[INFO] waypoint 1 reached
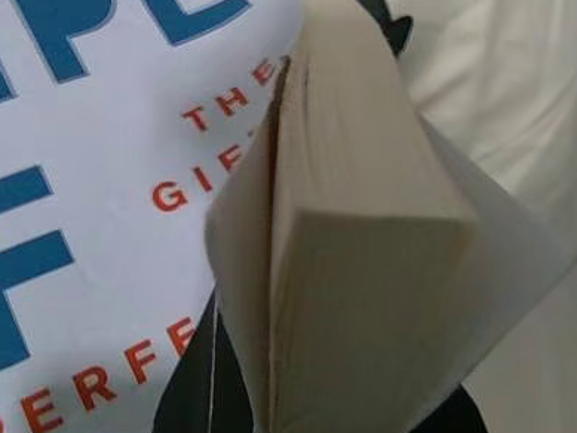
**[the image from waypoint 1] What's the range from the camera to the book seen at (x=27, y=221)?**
120 mm

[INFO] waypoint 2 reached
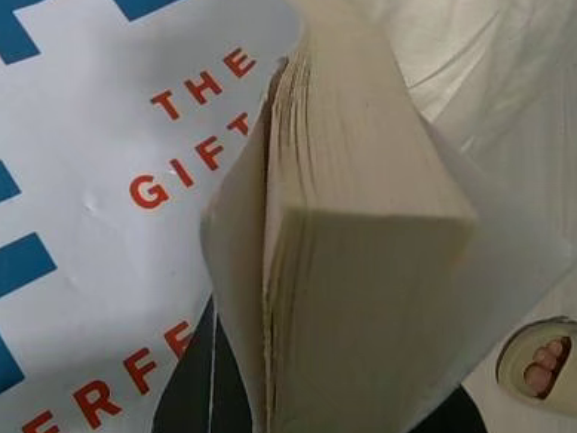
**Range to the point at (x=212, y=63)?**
129 mm

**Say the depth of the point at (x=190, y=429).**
63 mm

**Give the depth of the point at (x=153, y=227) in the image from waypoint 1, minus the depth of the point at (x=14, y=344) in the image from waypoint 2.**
20 mm

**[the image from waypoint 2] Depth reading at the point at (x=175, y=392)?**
67 mm

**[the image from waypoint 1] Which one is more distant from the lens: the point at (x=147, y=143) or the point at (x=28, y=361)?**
the point at (x=147, y=143)

